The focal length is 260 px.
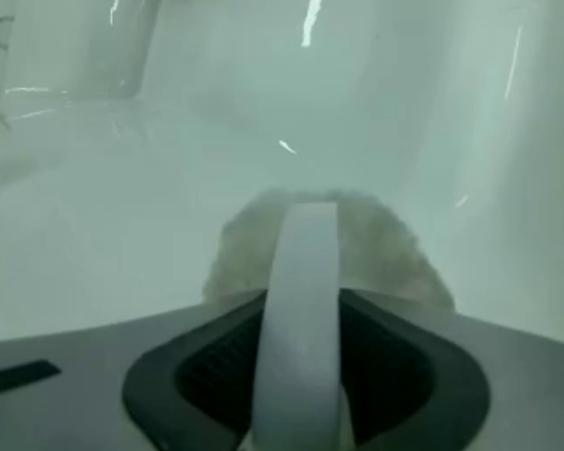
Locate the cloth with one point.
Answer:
(394,262)

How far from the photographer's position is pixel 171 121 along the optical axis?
0.644 meters

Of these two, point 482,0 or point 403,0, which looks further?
point 403,0

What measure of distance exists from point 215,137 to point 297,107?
0.215m

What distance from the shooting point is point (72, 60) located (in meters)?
0.658

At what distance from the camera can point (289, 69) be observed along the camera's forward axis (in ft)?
1.308

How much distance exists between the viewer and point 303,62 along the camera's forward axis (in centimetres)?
37.8

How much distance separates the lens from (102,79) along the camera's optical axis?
28.57 inches

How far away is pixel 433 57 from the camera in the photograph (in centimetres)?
24.6

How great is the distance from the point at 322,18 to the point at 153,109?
0.586 meters

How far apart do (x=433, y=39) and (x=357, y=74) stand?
11.3 cm

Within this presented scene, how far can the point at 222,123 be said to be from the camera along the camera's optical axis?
0.521 metres

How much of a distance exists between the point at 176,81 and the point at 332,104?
499 millimetres

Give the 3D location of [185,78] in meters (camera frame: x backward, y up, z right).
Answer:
(-0.599, 0.365, -0.259)

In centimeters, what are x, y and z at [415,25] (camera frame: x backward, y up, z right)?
(-24.8, 24.9, 16.9)

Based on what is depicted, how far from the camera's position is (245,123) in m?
0.481

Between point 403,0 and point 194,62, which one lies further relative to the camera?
point 194,62
